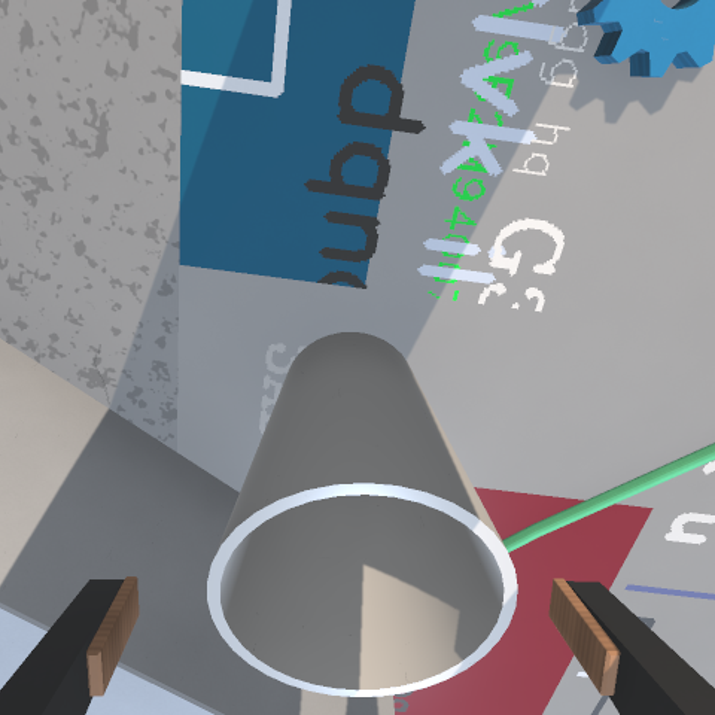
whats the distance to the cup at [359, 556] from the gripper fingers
6.4 centimetres.
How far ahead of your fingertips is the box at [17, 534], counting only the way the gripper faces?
4.5 centimetres.
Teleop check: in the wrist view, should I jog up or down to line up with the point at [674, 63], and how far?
12.1 centimetres up.
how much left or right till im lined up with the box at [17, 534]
9.1 centimetres left.
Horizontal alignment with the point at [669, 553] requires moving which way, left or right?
Right.
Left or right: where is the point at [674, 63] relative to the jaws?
Right.
